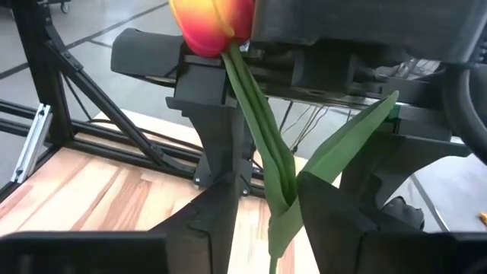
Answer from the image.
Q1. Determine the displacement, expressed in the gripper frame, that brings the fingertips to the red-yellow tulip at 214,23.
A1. Left by 2.2cm / up by 6.3cm / forward by 0.6cm.

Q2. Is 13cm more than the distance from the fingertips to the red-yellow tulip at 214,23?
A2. Yep.

